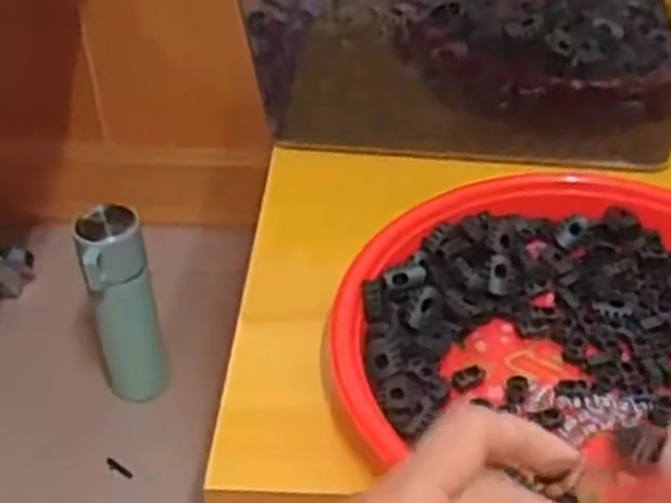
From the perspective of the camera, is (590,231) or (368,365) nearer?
(368,365)

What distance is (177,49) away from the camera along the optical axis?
1.18m

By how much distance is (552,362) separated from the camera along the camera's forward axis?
1.488ft

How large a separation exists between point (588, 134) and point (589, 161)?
0.067 feet

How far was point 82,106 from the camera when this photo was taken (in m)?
1.23

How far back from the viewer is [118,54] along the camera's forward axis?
1.18 metres

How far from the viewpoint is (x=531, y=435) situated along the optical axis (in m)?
0.33

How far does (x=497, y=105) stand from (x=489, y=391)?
0.19m

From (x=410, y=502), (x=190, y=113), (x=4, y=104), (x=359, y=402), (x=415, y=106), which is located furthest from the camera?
(x=4, y=104)

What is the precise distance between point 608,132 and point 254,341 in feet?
0.81

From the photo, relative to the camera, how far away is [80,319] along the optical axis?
122.8 cm

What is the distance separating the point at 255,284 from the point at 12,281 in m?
0.83

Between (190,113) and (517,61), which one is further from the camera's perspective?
(190,113)

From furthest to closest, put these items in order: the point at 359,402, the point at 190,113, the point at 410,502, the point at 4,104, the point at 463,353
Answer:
the point at 4,104 > the point at 190,113 > the point at 463,353 > the point at 359,402 > the point at 410,502

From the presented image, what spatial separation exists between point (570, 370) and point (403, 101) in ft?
0.68

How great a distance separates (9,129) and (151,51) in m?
0.35

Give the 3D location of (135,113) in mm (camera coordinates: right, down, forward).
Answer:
(-251, -174, 1210)

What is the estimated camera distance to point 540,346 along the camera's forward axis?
0.46m

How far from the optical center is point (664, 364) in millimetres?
444

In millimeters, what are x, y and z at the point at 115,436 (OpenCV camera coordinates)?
(-246, 207, 1077)

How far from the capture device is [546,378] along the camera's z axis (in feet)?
1.47

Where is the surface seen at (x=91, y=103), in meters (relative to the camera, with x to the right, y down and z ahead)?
(-0.309, -0.189, 1.224)

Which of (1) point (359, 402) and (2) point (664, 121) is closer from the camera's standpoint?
(1) point (359, 402)
